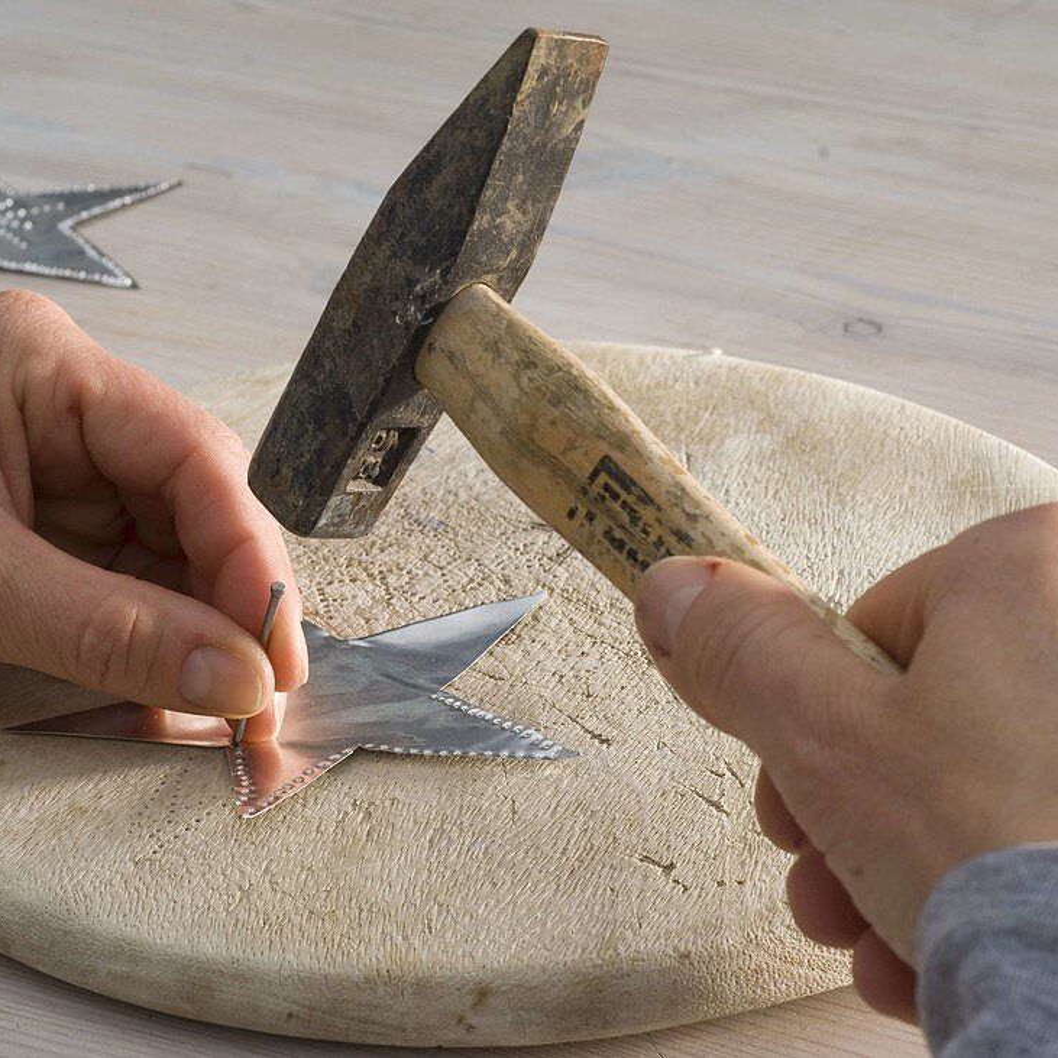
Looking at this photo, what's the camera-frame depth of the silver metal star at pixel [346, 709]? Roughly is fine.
Roughly 477 mm from the viewpoint.
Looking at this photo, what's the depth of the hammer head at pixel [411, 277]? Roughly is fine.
Roughly 452 mm from the viewpoint.
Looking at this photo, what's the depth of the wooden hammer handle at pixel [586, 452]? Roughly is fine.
Roughly 433 mm from the viewpoint.
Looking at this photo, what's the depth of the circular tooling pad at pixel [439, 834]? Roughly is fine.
Roughly 447 mm from the viewpoint.
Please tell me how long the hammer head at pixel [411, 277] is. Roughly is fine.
My estimate is 105 mm.
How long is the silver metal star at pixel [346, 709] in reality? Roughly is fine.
Estimated 110 mm.
